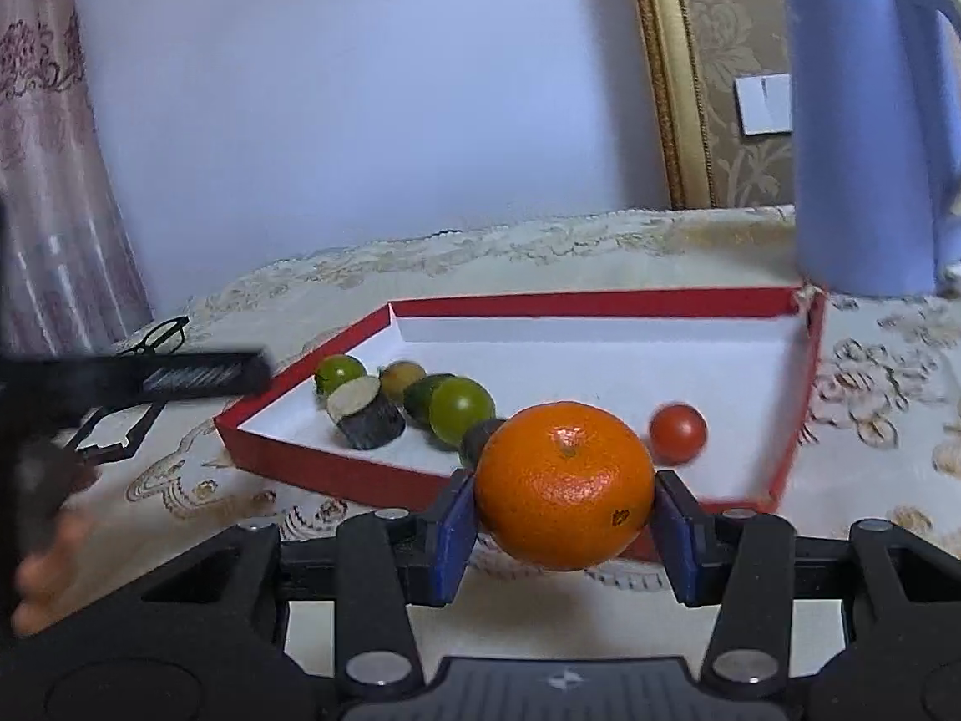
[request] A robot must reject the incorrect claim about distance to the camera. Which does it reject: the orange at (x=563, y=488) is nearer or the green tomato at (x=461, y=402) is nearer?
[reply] The green tomato is nearer
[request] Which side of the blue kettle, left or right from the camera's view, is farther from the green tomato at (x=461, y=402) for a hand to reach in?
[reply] Right
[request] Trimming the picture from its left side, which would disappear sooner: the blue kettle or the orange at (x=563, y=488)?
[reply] The orange
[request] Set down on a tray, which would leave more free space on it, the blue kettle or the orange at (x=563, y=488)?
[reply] The orange
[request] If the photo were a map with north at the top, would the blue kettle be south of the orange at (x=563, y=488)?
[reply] No
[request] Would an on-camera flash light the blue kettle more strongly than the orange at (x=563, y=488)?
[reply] No
